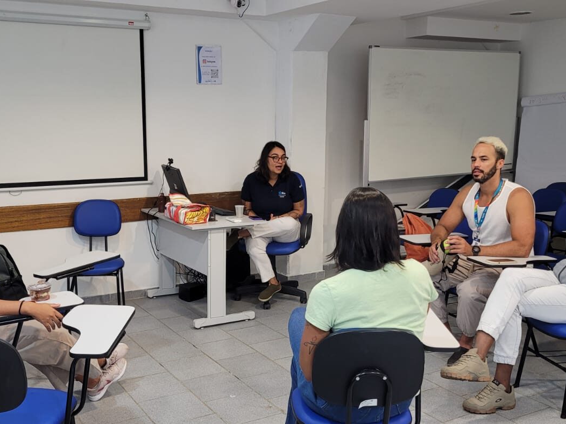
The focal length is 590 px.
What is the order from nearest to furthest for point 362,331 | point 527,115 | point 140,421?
point 362,331
point 140,421
point 527,115

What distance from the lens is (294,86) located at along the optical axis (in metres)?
4.86

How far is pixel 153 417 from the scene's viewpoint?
2.74m

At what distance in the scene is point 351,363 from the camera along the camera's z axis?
170 cm

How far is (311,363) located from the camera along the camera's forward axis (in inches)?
69.9

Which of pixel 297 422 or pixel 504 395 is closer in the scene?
pixel 297 422

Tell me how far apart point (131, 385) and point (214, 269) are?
108 centimetres

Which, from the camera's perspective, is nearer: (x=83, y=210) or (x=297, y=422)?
(x=297, y=422)

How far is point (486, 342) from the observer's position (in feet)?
9.34

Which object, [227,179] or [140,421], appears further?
[227,179]

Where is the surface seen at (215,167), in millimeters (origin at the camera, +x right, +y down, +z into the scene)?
(-559, -369, 4854)

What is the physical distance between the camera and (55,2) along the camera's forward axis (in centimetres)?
398

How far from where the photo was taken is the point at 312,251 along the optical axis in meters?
5.25

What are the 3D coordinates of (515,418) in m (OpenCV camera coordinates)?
(1.08, 0.97, 2.85)

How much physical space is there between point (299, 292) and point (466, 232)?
131 centimetres

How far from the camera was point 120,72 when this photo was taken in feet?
14.2

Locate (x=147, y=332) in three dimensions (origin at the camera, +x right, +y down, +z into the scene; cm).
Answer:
(-90, 81, 387)

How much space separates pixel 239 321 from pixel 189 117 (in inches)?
65.8

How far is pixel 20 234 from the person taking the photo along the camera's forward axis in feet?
13.5

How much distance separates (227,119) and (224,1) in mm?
931

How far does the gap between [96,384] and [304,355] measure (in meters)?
1.50

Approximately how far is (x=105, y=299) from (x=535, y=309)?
3026mm

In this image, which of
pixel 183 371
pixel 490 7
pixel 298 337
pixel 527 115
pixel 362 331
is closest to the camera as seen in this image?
pixel 362 331
